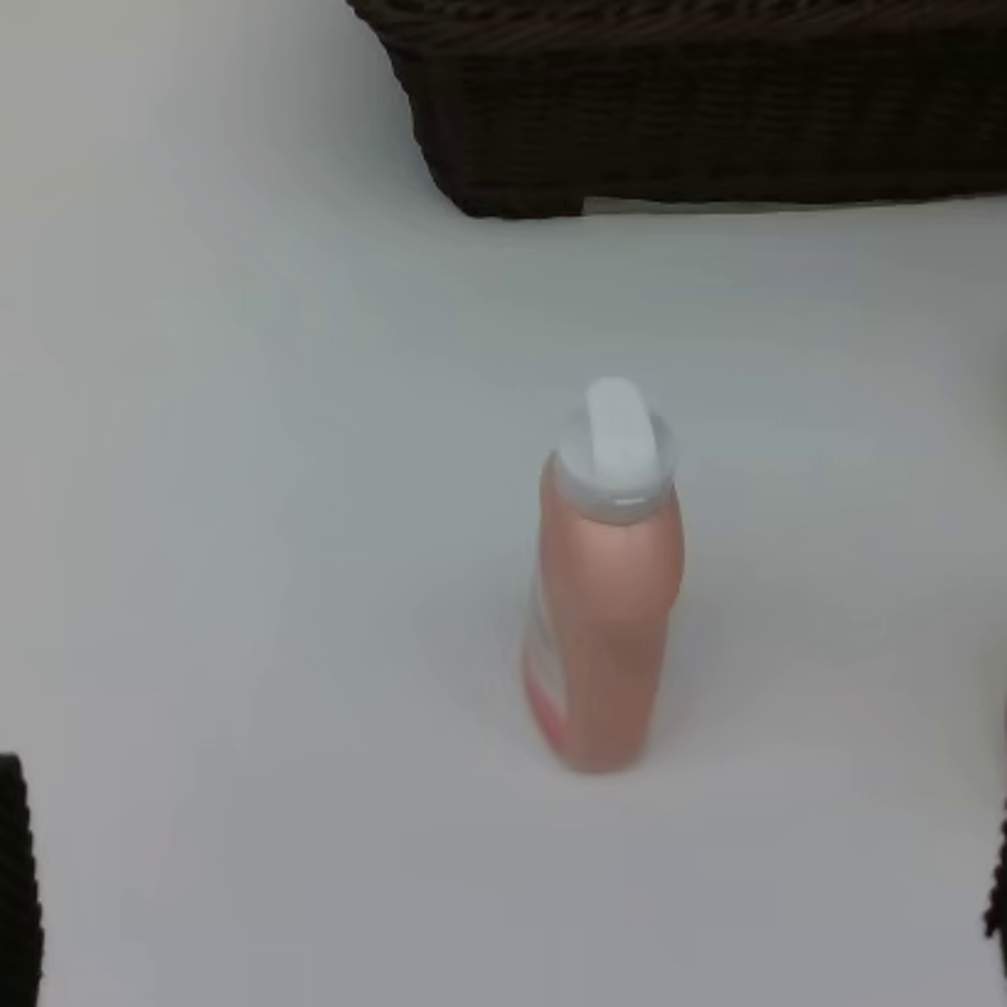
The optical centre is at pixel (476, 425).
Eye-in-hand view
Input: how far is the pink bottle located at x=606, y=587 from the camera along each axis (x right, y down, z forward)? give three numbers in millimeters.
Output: (30, 37, 341)
